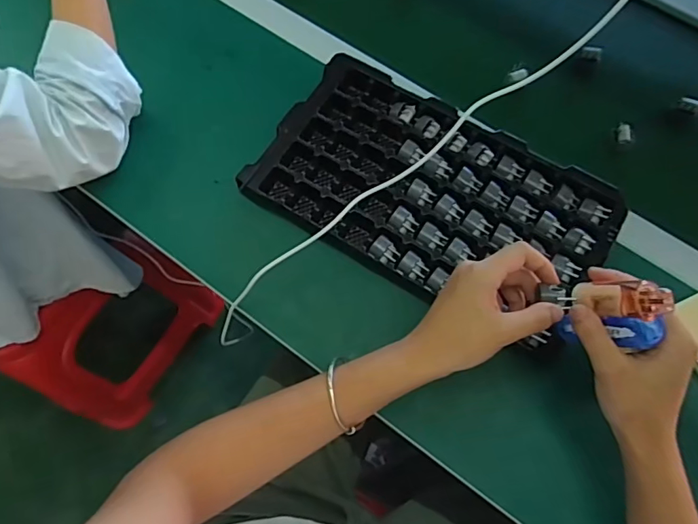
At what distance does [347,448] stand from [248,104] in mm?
433

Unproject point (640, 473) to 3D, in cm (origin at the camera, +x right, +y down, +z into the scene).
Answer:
(22.0, 16.0, 38.8)

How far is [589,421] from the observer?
464mm

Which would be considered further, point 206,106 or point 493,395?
point 206,106

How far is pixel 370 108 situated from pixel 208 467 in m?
0.40

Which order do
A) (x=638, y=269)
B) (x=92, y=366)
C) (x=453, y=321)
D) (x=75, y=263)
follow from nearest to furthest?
(x=453, y=321) → (x=638, y=269) → (x=75, y=263) → (x=92, y=366)

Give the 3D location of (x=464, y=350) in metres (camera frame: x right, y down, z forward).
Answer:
(0.089, 0.068, 0.398)

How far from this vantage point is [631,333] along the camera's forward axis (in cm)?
37.9

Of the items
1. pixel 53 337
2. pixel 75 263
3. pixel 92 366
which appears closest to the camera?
pixel 75 263

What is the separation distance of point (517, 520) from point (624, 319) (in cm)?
20.9

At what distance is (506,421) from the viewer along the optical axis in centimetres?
48.5

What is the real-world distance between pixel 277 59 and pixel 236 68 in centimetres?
5.0

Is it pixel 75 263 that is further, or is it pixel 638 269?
pixel 75 263

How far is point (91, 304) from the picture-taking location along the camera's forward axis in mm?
816

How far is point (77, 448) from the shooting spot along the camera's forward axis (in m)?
1.16

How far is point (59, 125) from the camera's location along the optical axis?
0.48 meters

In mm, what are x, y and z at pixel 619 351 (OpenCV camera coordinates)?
(203, 68, 386)

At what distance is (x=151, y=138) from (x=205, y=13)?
0.622ft

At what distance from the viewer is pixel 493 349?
398 millimetres

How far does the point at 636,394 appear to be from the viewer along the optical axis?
0.39 meters

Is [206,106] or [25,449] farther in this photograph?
[25,449]

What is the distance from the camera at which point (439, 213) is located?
534 millimetres

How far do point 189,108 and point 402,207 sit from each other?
276mm
